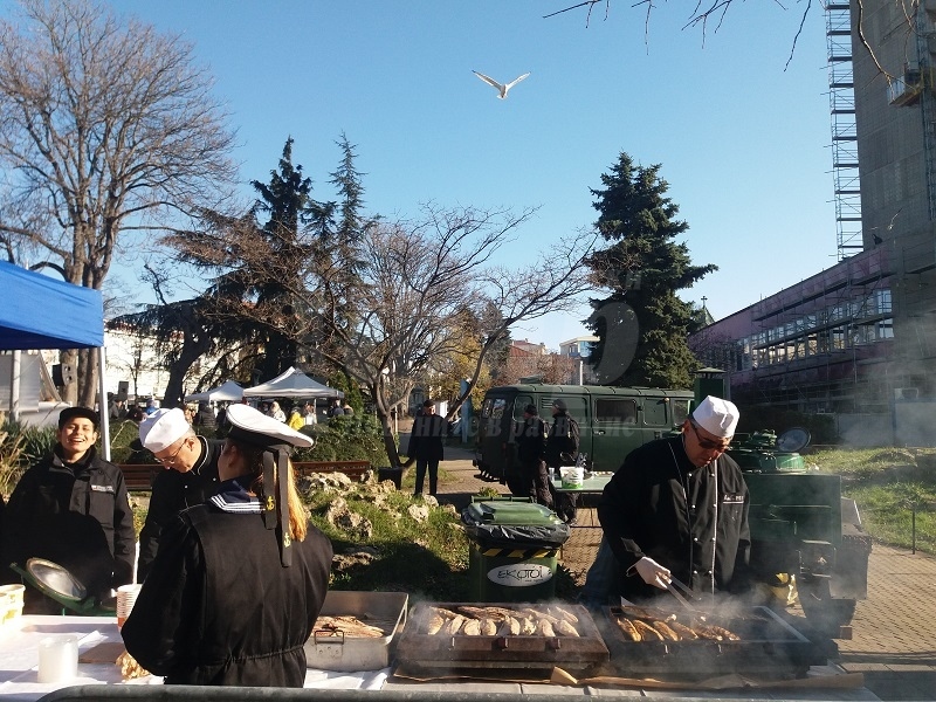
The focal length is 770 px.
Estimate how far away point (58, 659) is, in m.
2.674
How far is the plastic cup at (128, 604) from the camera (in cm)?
301.0
